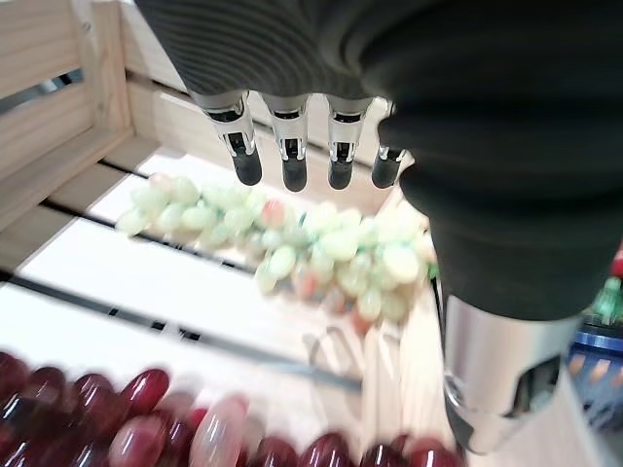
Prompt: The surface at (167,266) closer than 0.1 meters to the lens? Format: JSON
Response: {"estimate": false}

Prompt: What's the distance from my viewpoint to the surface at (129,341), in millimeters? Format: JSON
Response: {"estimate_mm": 219}

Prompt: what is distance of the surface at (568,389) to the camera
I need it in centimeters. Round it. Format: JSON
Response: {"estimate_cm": 13}

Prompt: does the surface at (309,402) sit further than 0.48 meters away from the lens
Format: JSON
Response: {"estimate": false}

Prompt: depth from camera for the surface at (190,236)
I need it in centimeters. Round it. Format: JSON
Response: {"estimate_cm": 30}

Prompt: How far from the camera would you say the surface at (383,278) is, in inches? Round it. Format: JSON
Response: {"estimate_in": 10}

